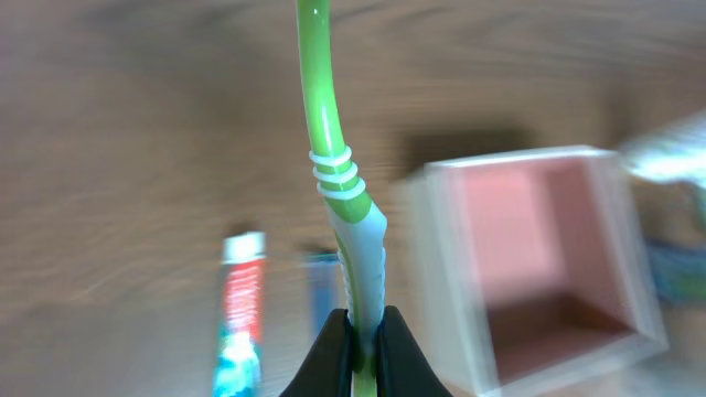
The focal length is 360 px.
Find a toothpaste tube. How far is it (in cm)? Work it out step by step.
Pixel: (236, 356)
Edge pixels: (222, 313), (259, 315)
Size in the image = √((259 - 222)² + (315 - 313)²) = 37 px
True size ≈ 3.2 cm
Distance = focal length × true size / size in the image = 360 × 3.2 / 37 = 31.1 cm
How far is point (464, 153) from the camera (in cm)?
41.5
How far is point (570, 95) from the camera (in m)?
0.485
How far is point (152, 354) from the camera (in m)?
0.288
